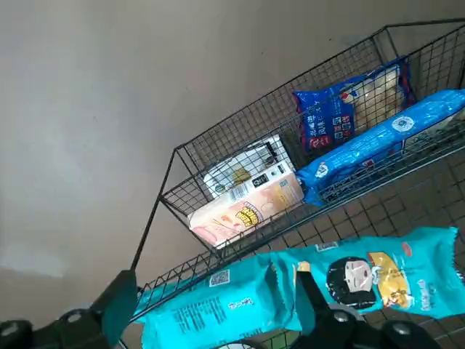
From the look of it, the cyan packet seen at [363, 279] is 6.8 inches from the camera.
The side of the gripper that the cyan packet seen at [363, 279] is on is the right.
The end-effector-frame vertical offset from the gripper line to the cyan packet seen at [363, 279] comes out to 0.4 inches down.
